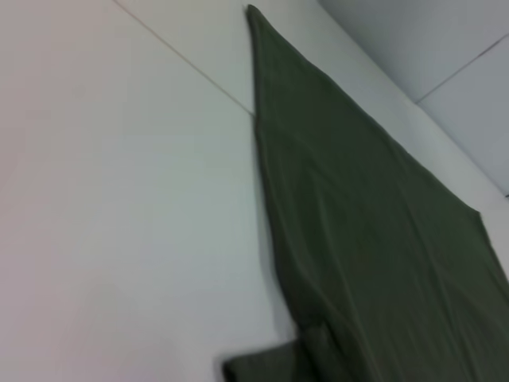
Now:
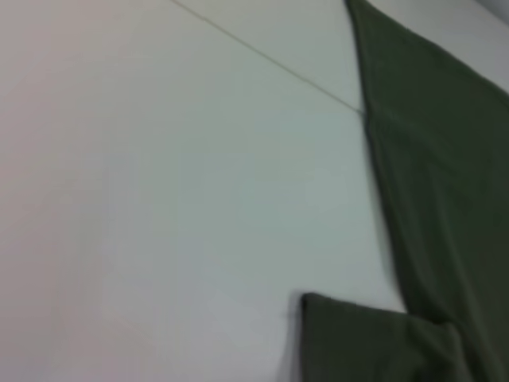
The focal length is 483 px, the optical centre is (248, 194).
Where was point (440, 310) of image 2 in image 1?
[310, 302]
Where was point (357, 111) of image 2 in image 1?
[250, 113]
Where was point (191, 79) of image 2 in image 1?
[75, 40]
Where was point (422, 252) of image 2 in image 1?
[298, 248]
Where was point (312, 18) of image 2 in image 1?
[212, 21]
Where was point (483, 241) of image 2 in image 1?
[355, 249]
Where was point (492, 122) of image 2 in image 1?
[370, 151]
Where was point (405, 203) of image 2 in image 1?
[286, 202]
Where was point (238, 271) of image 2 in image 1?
[104, 236]
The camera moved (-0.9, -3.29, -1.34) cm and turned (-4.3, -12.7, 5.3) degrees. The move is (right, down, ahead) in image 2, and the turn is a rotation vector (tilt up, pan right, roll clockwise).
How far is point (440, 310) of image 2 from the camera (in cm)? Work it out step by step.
Same point in image 1: (310, 302)
Lens distortion: small
Without the rotation = (310, 302) rotated by (4.3, 12.7, -5.3) degrees = (431, 258)
Shift in y = 258 - 310 = -52 px
Pixels from centre = 258 - 194 = 64 px
Depth = (focal length * move down - pixels from centre * move ahead) / shift = (483 * (-3.29) - 64 * (-1.34)) / (-52) = (-1589.07 - (-85.76)) / (-52) = -1503.31 / (-52) = 28.9 cm
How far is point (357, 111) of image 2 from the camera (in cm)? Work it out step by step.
Same point in image 1: (250, 113)
Lens distortion: small
Without the rotation = (250, 113) rotated by (4.3, 12.7, -5.3) degrees = (350, 68)
Shift in y = 68 - 111 = -43 px
Pixels from centre = 68 - 194 = -126 px
Depth = (focal length * move down - pixels from centre * move ahead) / shift = (483 * (-3.29) - (-126) * (-1.34)) / (-43) = (-1589.07 - 168.84) / (-43) = -1757.91 / (-43) = 40.9 cm
